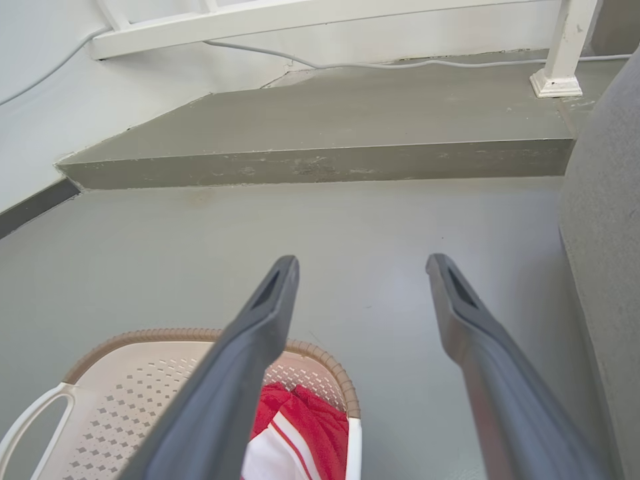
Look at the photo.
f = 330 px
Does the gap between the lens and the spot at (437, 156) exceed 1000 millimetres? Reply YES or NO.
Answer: NO
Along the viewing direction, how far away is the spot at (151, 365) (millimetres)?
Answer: Somewhere near 362 millimetres.
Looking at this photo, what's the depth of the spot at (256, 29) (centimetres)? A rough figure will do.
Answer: Depth: 56 centimetres.
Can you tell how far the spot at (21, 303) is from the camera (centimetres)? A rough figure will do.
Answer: Depth: 63 centimetres.
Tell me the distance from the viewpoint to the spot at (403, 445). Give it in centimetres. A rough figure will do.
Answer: I'd say 34 centimetres.
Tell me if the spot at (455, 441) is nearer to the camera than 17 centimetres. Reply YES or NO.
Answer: NO
